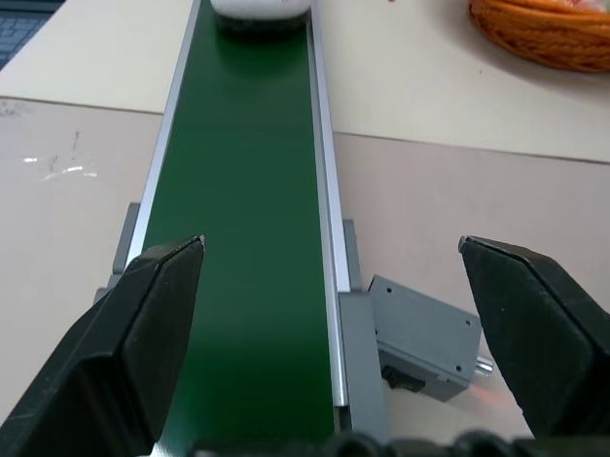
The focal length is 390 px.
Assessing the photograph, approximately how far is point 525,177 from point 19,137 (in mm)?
385

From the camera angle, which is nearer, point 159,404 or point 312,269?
point 159,404

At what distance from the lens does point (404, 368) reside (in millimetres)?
181

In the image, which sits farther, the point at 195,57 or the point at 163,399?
the point at 195,57

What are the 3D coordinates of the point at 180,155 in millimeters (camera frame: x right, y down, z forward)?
(-62, -37, 191)

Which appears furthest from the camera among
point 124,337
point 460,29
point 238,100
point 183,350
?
point 460,29

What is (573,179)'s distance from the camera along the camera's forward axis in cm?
29.0

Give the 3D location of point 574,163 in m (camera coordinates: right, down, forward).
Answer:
(0.213, -0.051, 0.300)

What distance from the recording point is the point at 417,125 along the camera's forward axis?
314 millimetres

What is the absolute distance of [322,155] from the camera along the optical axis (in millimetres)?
198

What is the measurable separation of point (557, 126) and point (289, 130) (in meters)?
0.257

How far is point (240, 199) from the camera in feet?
0.577

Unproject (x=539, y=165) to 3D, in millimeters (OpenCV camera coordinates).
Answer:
(183, -49, 296)

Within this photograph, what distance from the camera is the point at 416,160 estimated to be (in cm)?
29.1

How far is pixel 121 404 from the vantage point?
0.205ft

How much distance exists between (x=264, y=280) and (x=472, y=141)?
0.235 meters

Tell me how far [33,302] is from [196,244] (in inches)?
6.83

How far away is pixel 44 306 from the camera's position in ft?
0.694

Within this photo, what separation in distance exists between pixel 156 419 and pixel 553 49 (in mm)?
427

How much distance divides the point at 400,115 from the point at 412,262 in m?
0.143

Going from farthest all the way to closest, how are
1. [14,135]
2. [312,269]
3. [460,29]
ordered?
[460,29]
[14,135]
[312,269]

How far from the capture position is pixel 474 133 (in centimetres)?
31.4

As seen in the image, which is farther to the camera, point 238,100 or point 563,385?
point 238,100
